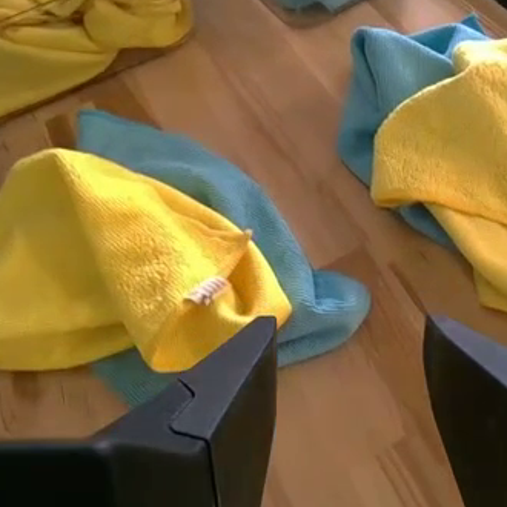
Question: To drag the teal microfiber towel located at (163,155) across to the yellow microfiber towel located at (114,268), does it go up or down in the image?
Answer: down

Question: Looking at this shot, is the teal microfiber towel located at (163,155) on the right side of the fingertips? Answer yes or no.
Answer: no

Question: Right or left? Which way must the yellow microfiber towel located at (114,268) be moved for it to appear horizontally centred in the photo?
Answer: right

